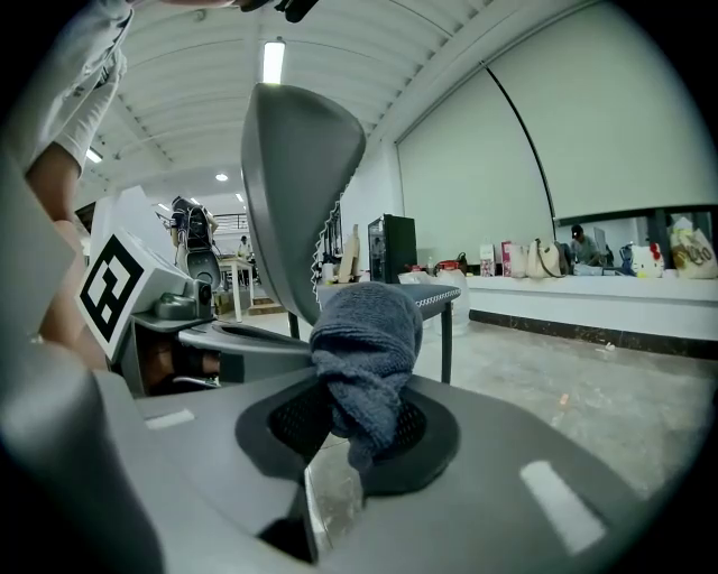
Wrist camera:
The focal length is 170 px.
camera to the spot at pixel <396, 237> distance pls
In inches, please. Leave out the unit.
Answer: 66.1
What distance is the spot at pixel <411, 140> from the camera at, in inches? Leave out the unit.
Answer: 77.9
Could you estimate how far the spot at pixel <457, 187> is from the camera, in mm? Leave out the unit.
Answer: 1522
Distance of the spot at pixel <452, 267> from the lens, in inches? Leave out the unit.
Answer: 44.2
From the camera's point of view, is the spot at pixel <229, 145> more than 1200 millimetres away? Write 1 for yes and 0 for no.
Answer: 1
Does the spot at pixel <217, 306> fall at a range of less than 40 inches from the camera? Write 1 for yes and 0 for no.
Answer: 0
